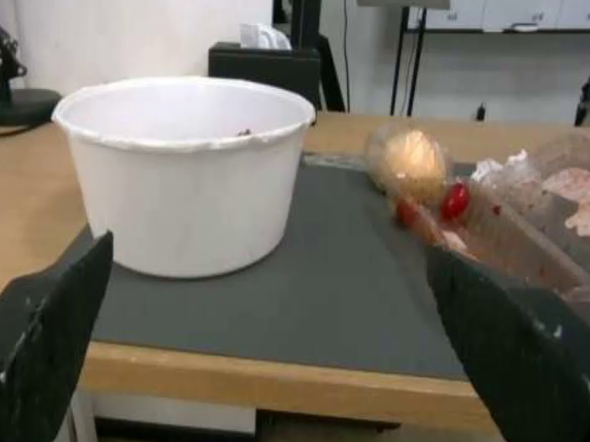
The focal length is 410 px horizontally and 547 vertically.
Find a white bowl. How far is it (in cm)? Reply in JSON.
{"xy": [185, 158], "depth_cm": 29.6}
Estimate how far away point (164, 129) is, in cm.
47.5
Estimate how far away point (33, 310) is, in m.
0.089
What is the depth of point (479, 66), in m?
2.822
